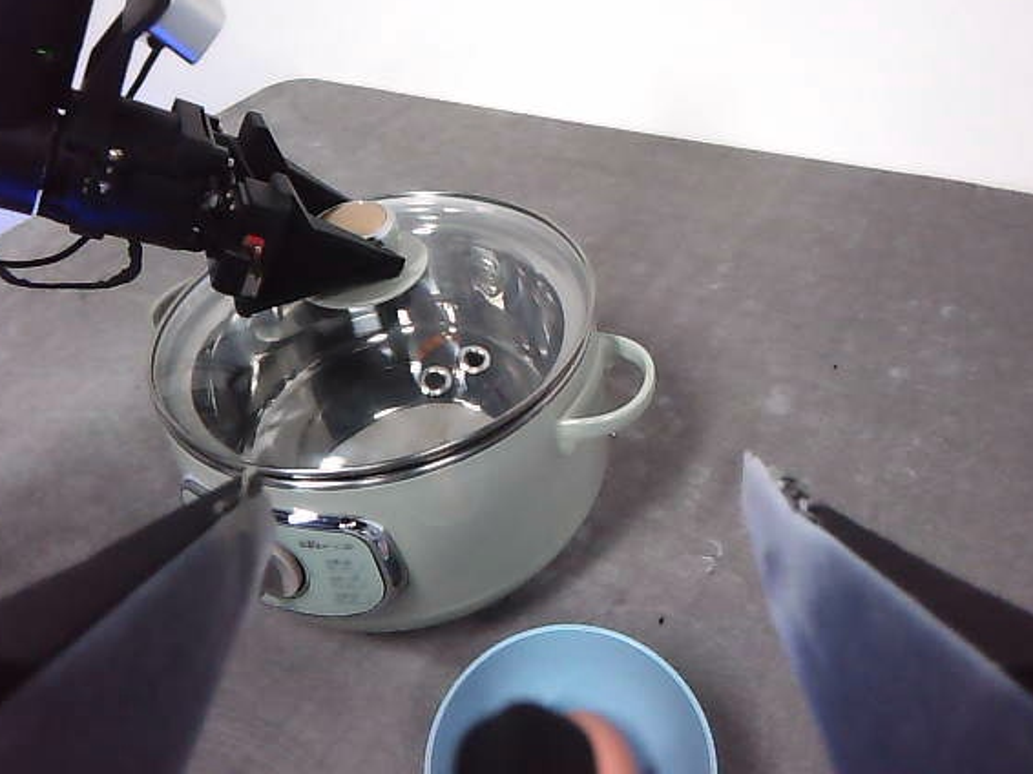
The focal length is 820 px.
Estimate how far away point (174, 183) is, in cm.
35.5
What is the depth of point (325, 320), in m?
0.521
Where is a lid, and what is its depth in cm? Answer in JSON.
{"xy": [479, 307], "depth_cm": 52.5}
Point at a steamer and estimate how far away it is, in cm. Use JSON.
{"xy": [464, 526], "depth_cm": 38.6}
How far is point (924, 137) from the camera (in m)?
0.737
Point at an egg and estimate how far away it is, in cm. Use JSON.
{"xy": [599, 745], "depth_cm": 37.8}
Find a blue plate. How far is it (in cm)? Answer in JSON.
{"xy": [652, 674], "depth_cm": 37.2}
